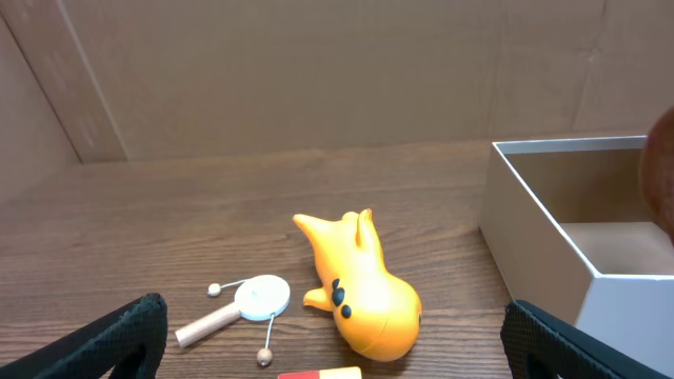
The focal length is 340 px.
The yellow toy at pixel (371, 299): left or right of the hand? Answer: Right.
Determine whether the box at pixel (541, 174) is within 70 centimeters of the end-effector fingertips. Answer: Yep.
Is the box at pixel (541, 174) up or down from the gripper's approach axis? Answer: Down.
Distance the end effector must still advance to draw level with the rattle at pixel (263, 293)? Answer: Roughly 16.9 centimeters.
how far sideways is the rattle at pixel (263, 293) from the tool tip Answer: 6.8 centimeters left.
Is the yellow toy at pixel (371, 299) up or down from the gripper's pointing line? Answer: Down.
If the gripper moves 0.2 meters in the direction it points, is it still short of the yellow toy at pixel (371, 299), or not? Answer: Nope.
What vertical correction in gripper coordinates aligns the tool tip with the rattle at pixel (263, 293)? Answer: 14.9 centimeters down.
